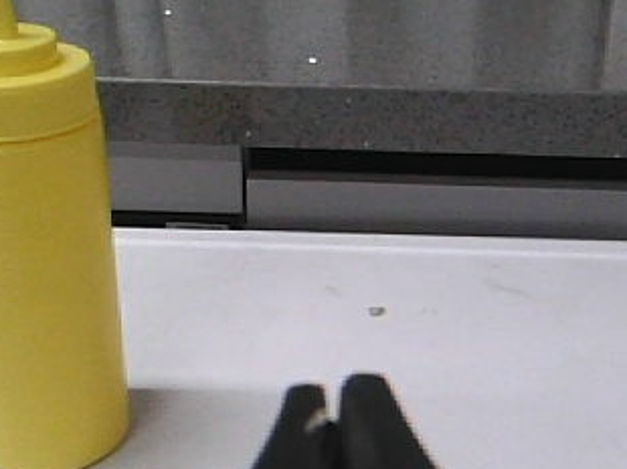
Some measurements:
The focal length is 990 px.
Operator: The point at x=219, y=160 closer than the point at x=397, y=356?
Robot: no
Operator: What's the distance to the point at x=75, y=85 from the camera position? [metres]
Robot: 0.351
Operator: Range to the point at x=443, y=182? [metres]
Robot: 0.599
